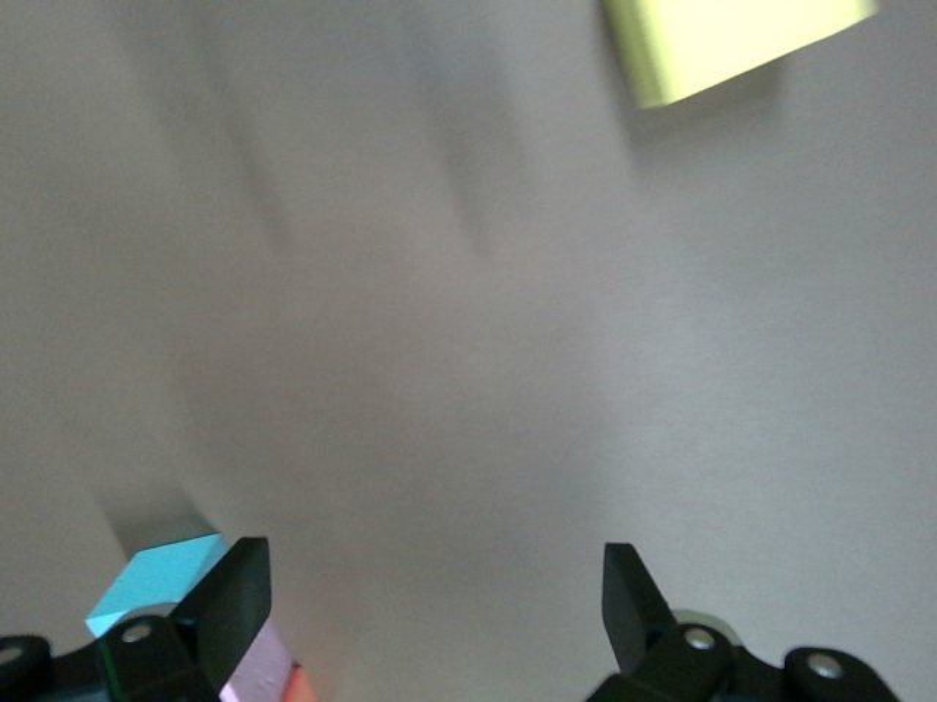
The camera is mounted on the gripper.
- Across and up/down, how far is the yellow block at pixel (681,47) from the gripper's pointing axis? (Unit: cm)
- 8.0 cm right / 16.3 cm up.
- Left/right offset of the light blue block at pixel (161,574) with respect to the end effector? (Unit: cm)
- 18.1 cm left.
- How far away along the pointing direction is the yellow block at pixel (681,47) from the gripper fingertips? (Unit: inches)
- 1.5 in.
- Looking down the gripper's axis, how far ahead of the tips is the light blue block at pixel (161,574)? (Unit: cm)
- 17.4 cm.
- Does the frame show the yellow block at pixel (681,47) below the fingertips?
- No.
